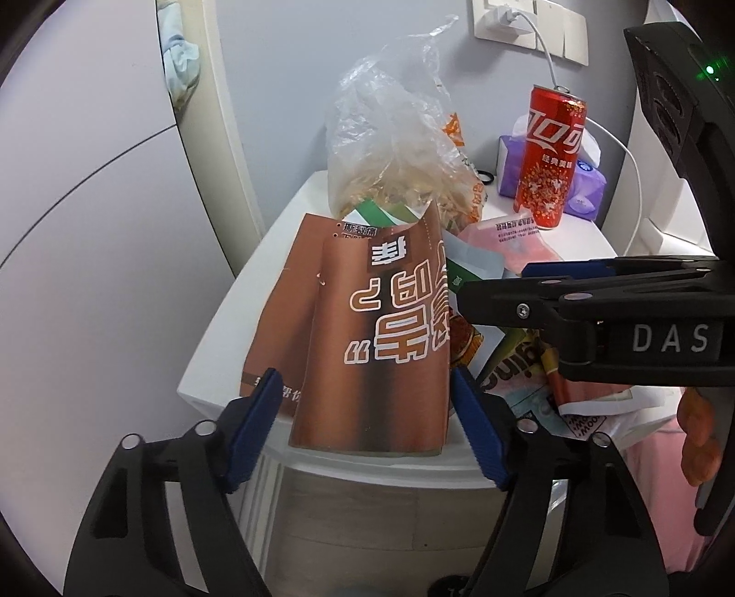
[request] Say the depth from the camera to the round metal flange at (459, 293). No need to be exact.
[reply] No round metal flange in view
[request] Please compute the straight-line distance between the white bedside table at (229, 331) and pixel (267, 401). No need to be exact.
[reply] ~110 millimetres
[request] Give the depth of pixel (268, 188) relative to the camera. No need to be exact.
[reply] ~404 millimetres
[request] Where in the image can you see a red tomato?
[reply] Not in the image
